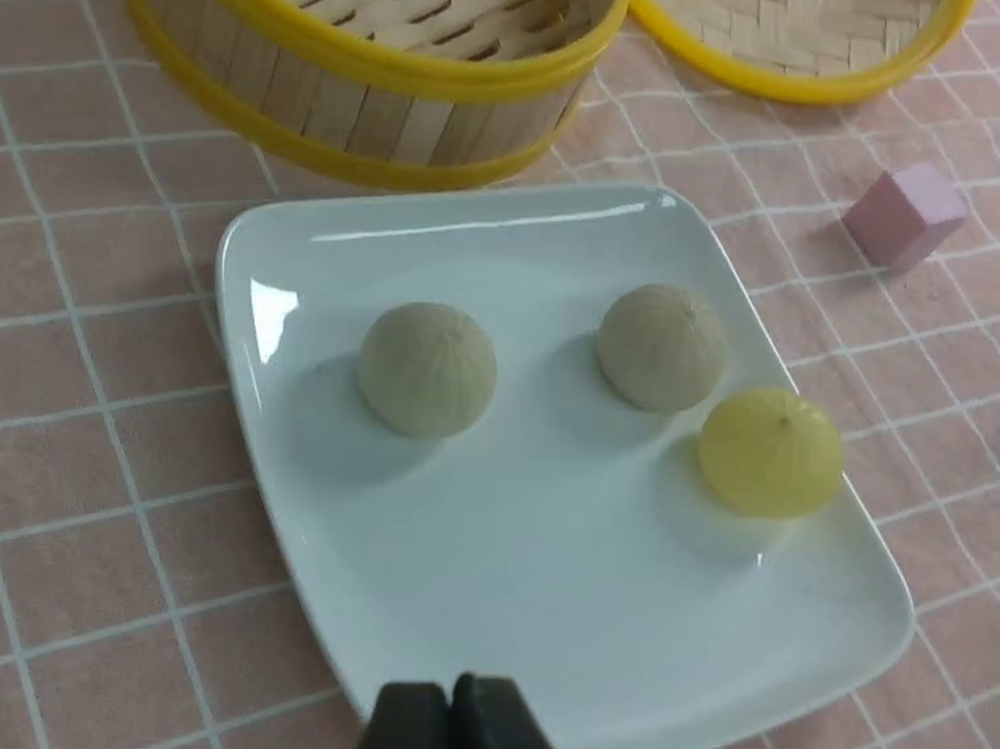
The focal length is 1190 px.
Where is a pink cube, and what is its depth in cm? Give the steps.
Pixel: (904, 216)
Edges: (876, 182), (934, 247)
Apparent size = √((934 − 876)² + (247 − 182)²) = 87 px
Actual size ≈ 4.5 cm
Depth = focal length × actual size / apparent size = 1190 × 4.5 / 87 = 61.6 cm
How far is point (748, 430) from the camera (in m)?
0.45
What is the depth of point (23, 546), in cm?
38.4
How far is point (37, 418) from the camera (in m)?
0.41
